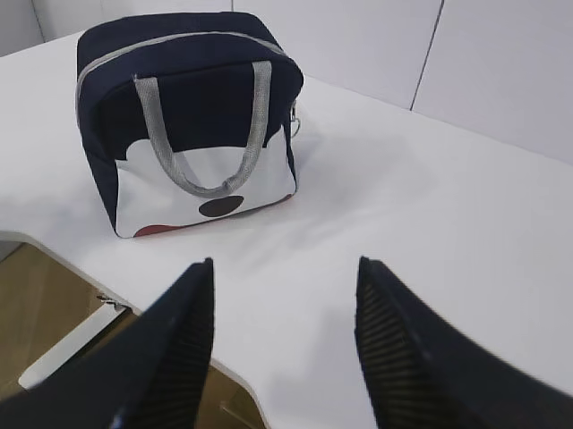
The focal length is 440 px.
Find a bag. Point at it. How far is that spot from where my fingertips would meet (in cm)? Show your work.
Where the fingertips would meet: at (284, 290), depth ≈ 12.1 cm
Bag: at (185, 96), depth ≈ 40.6 cm
Ahead = object depth − fingertip depth = 40.6 − 12.1 = 28.5 cm
Right of the fingertips ≈ -9.3 cm
Down from the fingertips ≈ -12.0 cm
Total distance = √(ahead² + right² + down²) = √(28.5² + (-9.3)² + (-12.0)²) = 32.3 cm
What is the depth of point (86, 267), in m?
0.48
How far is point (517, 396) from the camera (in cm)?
6.3
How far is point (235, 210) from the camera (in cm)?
53.6
